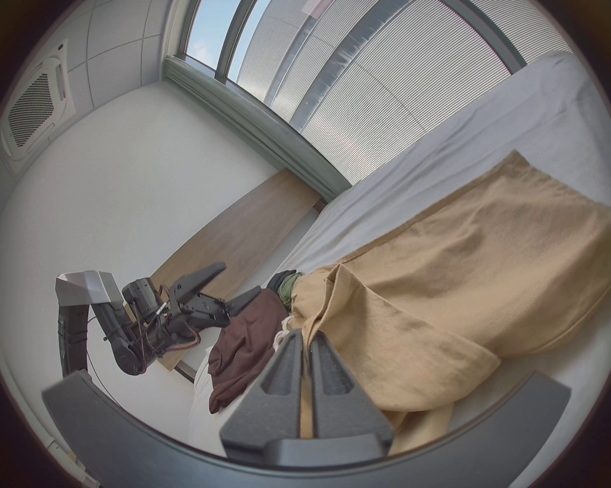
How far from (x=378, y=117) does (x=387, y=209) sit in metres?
0.857

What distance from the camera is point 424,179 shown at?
32.0 cm

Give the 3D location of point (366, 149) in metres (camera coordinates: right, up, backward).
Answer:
(0.419, 0.643, -0.984)

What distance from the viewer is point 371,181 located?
0.756 metres

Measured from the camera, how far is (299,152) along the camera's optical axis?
1.105 meters

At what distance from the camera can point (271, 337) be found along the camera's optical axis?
32.4cm

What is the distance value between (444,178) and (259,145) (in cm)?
135.8

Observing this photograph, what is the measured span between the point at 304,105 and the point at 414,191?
1.131 meters

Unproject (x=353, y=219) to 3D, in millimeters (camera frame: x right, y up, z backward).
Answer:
(159, 83, -527)

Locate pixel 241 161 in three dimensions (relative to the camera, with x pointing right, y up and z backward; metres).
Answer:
(-0.508, 0.669, -1.192)

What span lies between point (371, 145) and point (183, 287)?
3.963ft

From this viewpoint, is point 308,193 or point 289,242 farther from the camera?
point 308,193

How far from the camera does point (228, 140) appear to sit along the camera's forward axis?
1.200m

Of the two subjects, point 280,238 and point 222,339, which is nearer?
point 222,339

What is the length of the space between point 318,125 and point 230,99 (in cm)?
74.7

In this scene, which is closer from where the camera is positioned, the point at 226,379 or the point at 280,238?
the point at 226,379

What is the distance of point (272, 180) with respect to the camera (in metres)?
1.187

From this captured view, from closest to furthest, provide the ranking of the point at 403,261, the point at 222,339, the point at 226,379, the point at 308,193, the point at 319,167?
1. the point at 403,261
2. the point at 226,379
3. the point at 222,339
4. the point at 319,167
5. the point at 308,193

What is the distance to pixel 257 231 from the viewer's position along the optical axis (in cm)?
100.2

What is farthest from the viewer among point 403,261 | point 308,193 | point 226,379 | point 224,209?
point 308,193

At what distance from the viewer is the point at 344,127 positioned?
0.959m

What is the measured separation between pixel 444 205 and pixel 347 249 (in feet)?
0.776

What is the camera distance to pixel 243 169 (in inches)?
46.48
